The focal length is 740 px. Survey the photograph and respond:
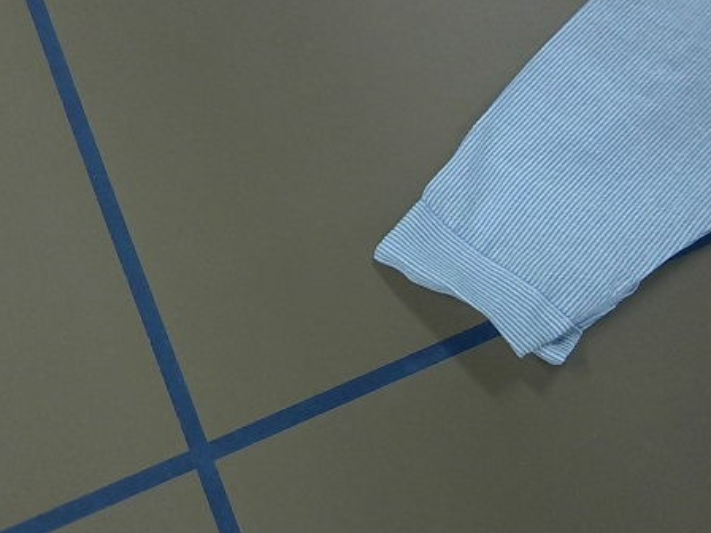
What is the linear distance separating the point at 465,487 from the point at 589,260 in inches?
5.40

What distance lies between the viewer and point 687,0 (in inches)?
17.47

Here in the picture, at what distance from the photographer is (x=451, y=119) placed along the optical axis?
0.42 meters

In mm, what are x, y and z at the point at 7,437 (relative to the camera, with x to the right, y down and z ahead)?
(-181, 89, 384)

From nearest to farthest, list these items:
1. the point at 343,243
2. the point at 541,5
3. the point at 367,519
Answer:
1. the point at 367,519
2. the point at 343,243
3. the point at 541,5

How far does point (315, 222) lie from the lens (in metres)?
0.41

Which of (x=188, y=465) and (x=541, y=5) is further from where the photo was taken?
(x=541, y=5)

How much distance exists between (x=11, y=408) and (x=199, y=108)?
19.1 cm

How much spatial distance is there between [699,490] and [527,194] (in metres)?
0.18

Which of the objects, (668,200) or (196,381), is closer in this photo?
(196,381)

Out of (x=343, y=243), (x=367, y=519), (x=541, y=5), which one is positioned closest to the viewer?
(x=367, y=519)

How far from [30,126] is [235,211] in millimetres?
128

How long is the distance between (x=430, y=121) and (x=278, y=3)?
0.381ft

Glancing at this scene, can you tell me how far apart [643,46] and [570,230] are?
12.6cm

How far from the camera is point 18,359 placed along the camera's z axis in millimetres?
391

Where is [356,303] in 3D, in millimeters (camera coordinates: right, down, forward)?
(0, 20, 404)

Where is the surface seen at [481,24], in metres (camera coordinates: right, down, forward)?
(0.075, -0.145, 0.437)

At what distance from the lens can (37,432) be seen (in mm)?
385

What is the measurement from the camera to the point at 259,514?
382 mm

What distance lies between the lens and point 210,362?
15.55 inches

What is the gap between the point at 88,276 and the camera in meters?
0.40

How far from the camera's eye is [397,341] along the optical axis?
401 millimetres
